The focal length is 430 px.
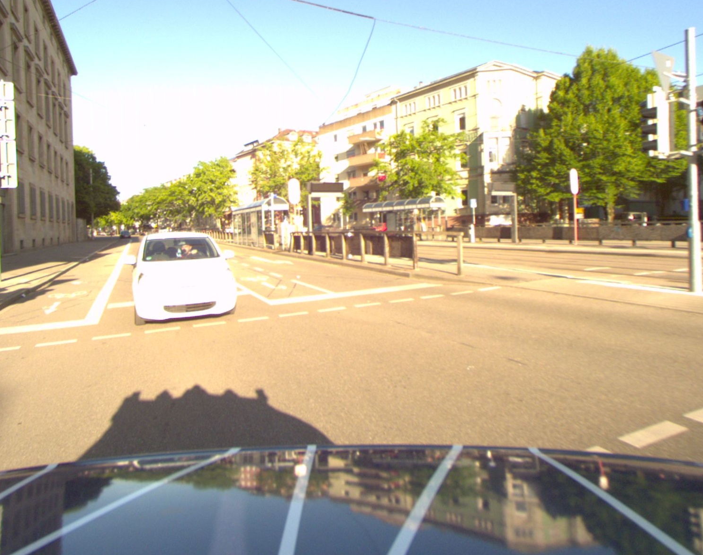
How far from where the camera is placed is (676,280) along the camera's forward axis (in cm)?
1101

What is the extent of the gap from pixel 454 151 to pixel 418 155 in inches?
195

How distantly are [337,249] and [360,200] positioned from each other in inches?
1531

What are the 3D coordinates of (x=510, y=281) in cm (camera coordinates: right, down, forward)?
(376, 6, 1084)

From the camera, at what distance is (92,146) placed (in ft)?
206

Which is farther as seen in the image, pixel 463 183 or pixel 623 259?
pixel 463 183

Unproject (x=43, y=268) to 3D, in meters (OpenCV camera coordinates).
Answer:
(-13.36, -0.37, 17.56)

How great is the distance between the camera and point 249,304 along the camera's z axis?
902 cm

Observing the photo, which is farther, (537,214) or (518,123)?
(537,214)

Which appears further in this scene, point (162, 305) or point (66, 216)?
point (66, 216)

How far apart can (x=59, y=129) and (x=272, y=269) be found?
1412 inches

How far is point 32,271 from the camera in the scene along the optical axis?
1647 centimetres

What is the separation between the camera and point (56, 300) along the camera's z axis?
1009cm

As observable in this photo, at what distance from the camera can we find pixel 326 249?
17.1 metres

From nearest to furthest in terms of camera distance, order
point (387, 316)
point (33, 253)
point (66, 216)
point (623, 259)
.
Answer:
1. point (387, 316)
2. point (623, 259)
3. point (33, 253)
4. point (66, 216)

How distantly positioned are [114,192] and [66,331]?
68.5 metres

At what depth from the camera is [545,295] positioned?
8955 mm

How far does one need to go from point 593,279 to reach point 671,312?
417 cm

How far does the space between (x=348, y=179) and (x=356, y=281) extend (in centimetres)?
4792

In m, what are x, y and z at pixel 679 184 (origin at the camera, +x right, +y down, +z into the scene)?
(43.60, -12.69, 61.14)

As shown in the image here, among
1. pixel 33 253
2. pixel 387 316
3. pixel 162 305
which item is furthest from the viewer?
pixel 33 253

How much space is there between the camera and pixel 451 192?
42.7 metres

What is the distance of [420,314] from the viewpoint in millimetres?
7659
